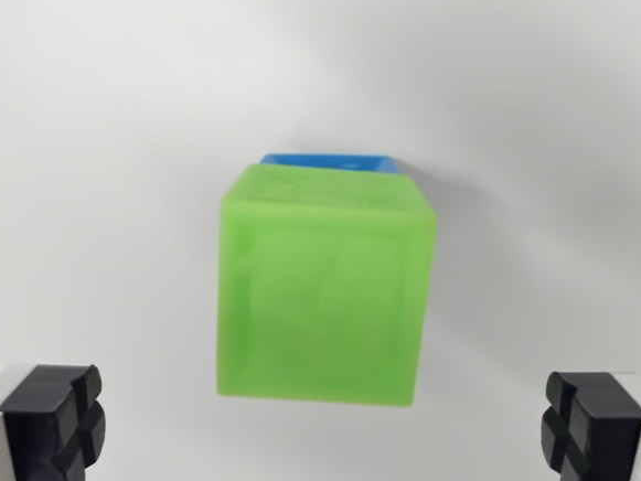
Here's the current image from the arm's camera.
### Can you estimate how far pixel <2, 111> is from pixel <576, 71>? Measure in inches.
Approx. 9.2 inches.

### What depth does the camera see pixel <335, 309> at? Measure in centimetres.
Approx. 14.4 centimetres.

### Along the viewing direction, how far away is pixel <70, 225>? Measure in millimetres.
Approx. 248 millimetres.

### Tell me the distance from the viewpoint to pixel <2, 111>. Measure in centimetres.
Approx. 23.4 centimetres.

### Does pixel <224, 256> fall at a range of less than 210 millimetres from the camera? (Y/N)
Y.

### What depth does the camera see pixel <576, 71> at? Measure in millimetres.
Approx. 222 millimetres.

